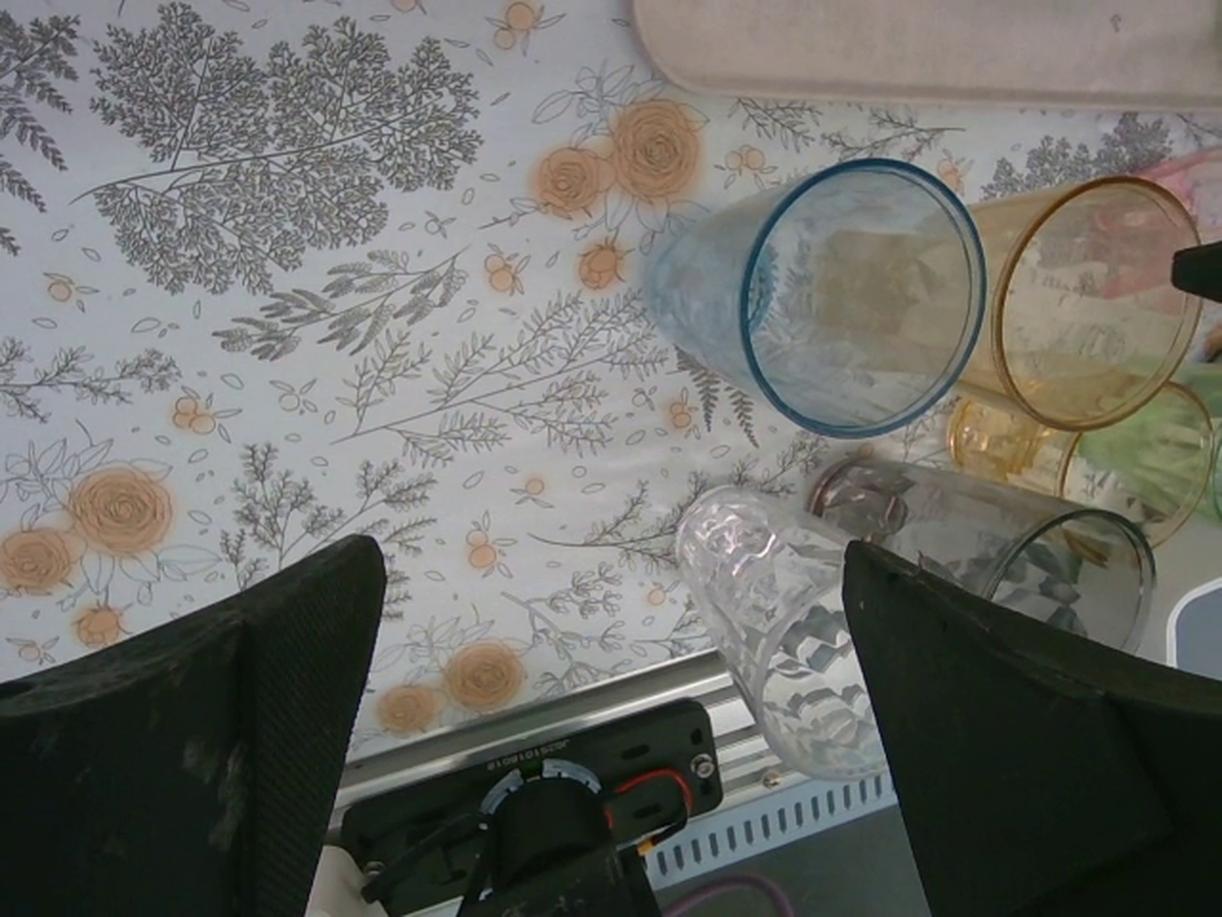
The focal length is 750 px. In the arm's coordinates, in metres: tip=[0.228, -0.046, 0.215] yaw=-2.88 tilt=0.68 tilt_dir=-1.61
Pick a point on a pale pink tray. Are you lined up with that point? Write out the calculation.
Pale pink tray: at (1142, 56)
Where the gripper would land if lowered vertically: (510, 403)
Gap right in the image ≈ 0.323 m
Gap up in the image ≈ 0.164 m
Image right, in the arm's axes = (cos(yaw), sin(yaw)) = (cos(-2.88), sin(-2.88)) = (-0.966, -0.259)
Image up, in the arm's axes = (-sin(yaw), cos(yaw)) = (0.259, -0.966)
Move = gap right × image right + gap up × image up = 0.323 × (-0.966, -0.259) + 0.164 × (0.259, -0.966) = (-0.270, -0.242) m
New position = tip + move = (0.228, -0.046) + (-0.270, -0.242) = (-0.042, -0.288) m
Length of the move = √((-0.270)² + (-0.242)²) = 0.363 m
Lined up (within 0.02 m)? 0.363 ≥ 0.02, so no
